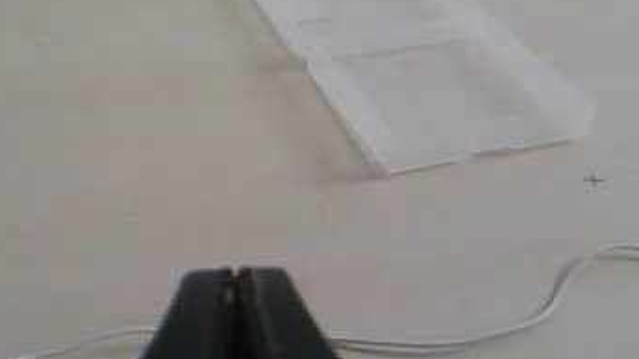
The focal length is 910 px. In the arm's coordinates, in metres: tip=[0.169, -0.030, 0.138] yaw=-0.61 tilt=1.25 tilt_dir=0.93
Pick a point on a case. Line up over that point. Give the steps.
Case: at (425, 54)
Where the gripper would land: below the picture
Error right in the picture ≈ 0.126 m
Error up in the picture ≈ 0.324 m
Picture right, in the arm's axes = (cos(yaw), sin(yaw)) = (cos(-0.61), sin(-0.61)) = (0.820, -0.573)
Picture up, in the arm's axes = (-sin(yaw), cos(yaw)) = (0.573, 0.820)
Move = error right × picture right + error up × picture up = 0.126 × (0.820, -0.573) + 0.324 × (0.573, 0.820) = (0.289, 0.193) m
New position = tip + move = (0.169, -0.030) + (0.289, 0.193) = (0.458, 0.163) m
Length of the move = √(0.289² + 0.193²) = 0.348 m
Lined up to begin with (within 0.02 m)? 0.348 ≥ 0.02, so no
